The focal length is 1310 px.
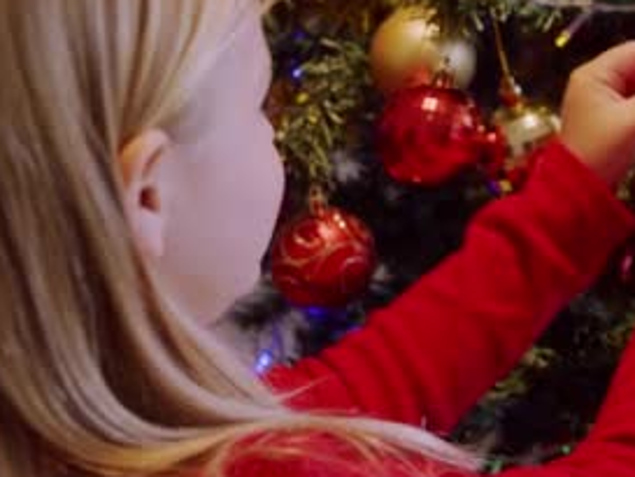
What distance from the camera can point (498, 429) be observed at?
1.02 meters

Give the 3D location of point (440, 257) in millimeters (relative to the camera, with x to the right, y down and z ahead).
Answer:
(102, 15, 1083)

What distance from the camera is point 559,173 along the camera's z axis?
0.75m

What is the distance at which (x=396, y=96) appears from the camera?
85 centimetres

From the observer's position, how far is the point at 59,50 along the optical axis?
20.9 inches

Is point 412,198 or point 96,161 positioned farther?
point 412,198

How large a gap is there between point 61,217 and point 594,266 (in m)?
0.34

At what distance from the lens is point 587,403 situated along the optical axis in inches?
38.7

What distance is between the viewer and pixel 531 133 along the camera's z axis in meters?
0.84

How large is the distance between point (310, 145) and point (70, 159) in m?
0.39

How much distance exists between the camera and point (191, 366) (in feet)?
1.91

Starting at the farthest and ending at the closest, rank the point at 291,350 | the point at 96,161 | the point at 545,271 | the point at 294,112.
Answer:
the point at 291,350
the point at 294,112
the point at 545,271
the point at 96,161

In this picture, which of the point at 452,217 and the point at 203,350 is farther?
the point at 452,217

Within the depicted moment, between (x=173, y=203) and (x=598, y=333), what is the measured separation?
0.47 m

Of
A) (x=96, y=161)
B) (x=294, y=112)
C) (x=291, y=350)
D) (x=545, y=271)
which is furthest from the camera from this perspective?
(x=291, y=350)

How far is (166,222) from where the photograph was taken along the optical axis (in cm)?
59

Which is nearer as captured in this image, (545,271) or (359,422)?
(359,422)

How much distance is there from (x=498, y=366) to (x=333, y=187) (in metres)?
0.31

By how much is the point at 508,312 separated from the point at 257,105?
0.23 meters

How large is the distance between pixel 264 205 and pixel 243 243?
0.02m

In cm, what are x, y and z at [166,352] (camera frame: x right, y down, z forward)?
(-6, 5, 58)

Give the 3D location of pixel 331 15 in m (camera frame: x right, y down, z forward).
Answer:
(0.01, -0.18, 1.04)

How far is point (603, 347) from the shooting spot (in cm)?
95
